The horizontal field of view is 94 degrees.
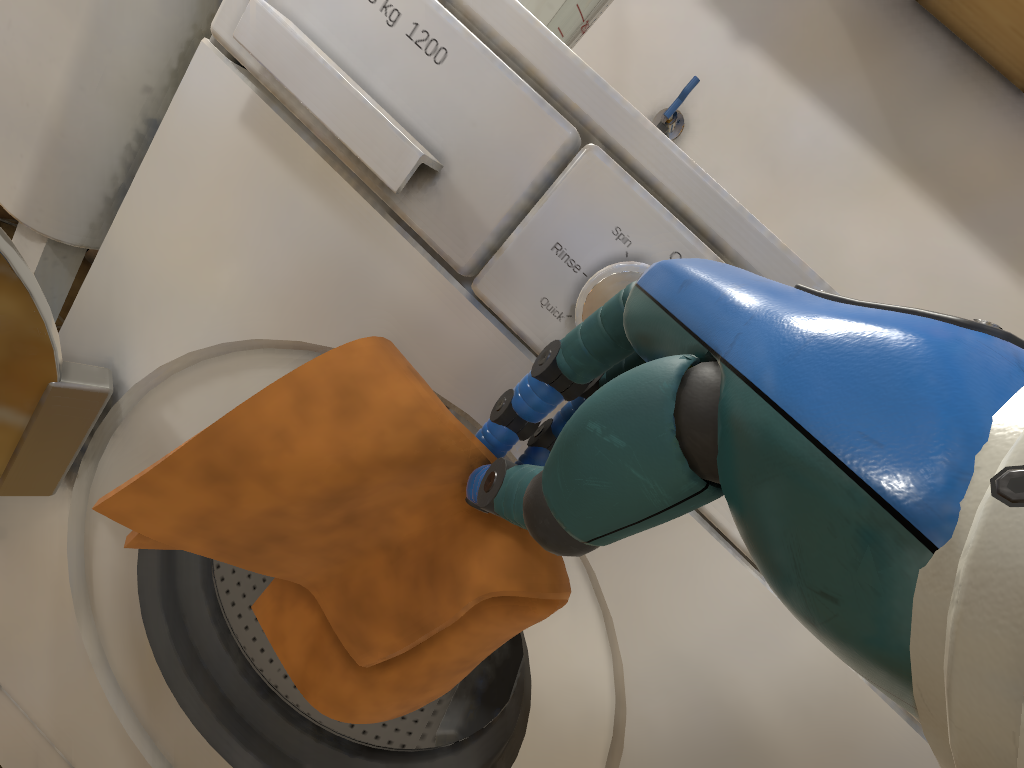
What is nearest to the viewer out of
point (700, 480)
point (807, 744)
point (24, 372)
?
point (700, 480)

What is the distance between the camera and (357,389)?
15.8cm

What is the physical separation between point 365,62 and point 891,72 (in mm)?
791

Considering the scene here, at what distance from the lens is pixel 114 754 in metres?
0.44

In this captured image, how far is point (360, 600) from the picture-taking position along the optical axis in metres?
0.20

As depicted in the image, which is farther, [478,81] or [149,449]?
[149,449]

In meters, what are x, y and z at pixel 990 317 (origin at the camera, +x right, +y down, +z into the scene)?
(0.700, -0.097, 0.699)

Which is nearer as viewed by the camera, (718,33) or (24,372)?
(24,372)

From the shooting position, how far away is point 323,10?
0.843 feet

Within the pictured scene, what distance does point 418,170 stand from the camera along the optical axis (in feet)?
0.85

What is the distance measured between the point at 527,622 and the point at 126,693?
456 mm

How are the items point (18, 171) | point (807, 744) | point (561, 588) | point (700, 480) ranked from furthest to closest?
point (18, 171) > point (807, 744) > point (561, 588) > point (700, 480)

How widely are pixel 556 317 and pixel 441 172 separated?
10.0cm

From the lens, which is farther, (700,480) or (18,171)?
(18,171)

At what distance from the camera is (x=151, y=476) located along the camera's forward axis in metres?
0.15

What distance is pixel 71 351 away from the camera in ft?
1.17

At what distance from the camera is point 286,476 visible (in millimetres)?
155

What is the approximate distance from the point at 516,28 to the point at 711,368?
0.23m

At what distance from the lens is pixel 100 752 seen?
441 millimetres

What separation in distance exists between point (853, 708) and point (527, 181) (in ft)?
1.08

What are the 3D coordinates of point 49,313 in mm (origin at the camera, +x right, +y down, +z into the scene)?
(-279, -43, 288)

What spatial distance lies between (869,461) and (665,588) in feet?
0.82

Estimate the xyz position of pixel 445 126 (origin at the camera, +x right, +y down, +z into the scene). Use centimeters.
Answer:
(-3.5, -13.6, 25.2)
